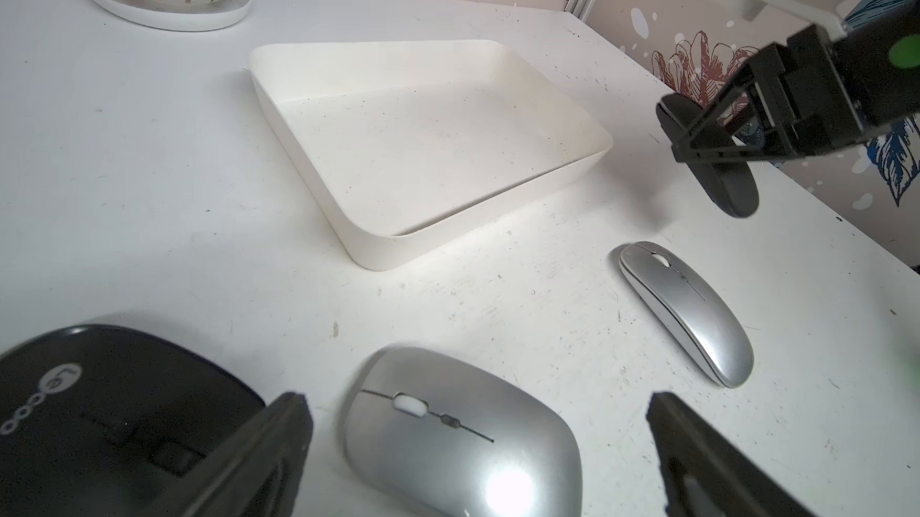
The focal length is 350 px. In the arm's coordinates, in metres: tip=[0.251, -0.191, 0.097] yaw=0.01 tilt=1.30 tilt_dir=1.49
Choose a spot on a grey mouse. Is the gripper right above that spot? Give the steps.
Grey mouse: pixel (453, 440)
Going straight down, the gripper lands at: (427, 471)
Offset right in the picture ≈ 0.009 m
Offset up in the picture ≈ 0.011 m
Picture right, in the arm's axes = (cos(yaw), sin(yaw)) = (cos(0.01), sin(0.01)) = (1.000, 0.010)
Picture up, in the arm's axes = (-sin(yaw), cos(yaw)) = (-0.010, 1.000)
Move = offset right * picture right + offset up * picture up = 0.009 * (1.000, 0.010) + 0.011 * (-0.010, 1.000) = (0.009, 0.011) m
Goal = tip + move = (0.251, -0.191) + (0.009, 0.011) = (0.260, -0.180) m
Length of the move = sqrt(0.009^2 + 0.011^2) = 0.014 m
Lined up (within 0.02 m)? 0.014 < 0.02, so yes
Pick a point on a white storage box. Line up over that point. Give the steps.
White storage box: pixel (429, 134)
Going straight down, the gripper lands at: (427, 471)
Offset right in the picture ≈ -0.022 m
Offset up in the picture ≈ 0.236 m
Picture right, in the arm's axes = (cos(yaw), sin(yaw)) = (cos(0.01), sin(0.01)) = (1.000, 0.010)
Picture up, in the arm's axes = (-sin(yaw), cos(yaw)) = (-0.010, 1.000)
Move = offset right * picture right + offset up * picture up = -0.022 * (1.000, 0.010) + 0.236 * (-0.010, 1.000) = (-0.024, 0.236) m
Goal = tip + move = (0.251, -0.191) + (-0.024, 0.236) = (0.227, 0.045) m
Length of the move = sqrt((-0.024)^2 + 0.236^2) = 0.237 m
Lined up before moving (within 0.02 m)? 0.237 >= 0.02, so no
